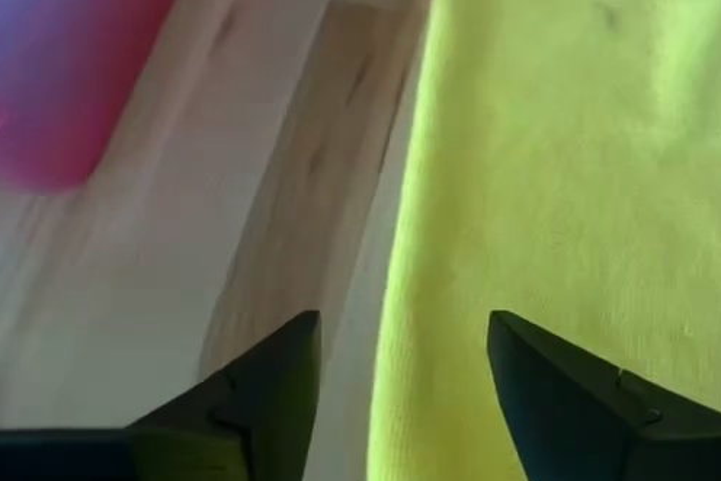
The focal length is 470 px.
Suppose a fan blew on the pink tray located at (12, 119) from the side that faces away from the centre of the picture. Which way would it get pushed, left or right? -> right
If this photo were printed and then turned round through a half circle, which side would the soft yellow microfiber cloth located at (617, 199) be on, left or right? -> left
